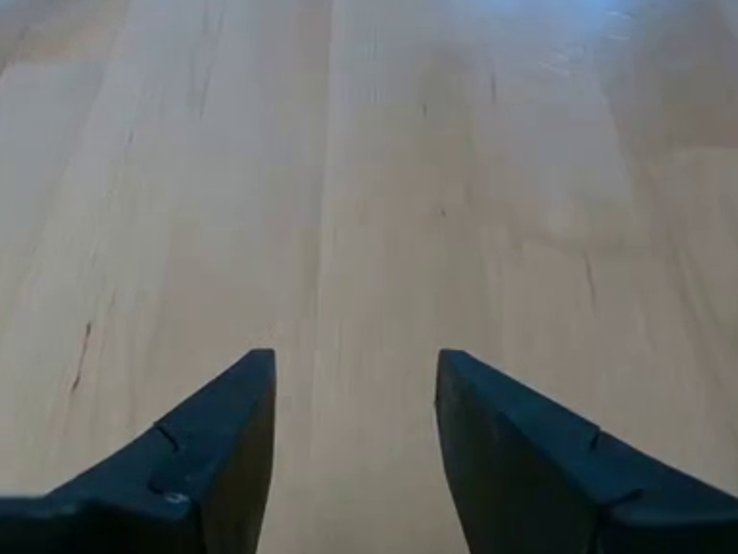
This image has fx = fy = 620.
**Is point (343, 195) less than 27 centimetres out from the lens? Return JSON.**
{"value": true}

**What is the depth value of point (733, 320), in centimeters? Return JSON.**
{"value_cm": 16.5}

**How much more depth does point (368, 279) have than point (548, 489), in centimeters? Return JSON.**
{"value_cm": 10.6}

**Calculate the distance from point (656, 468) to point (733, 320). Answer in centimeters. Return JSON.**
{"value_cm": 11.1}

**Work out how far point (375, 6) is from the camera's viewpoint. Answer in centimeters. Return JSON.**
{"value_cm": 25.1}

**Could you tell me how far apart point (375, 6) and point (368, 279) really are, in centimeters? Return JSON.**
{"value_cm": 13.2}

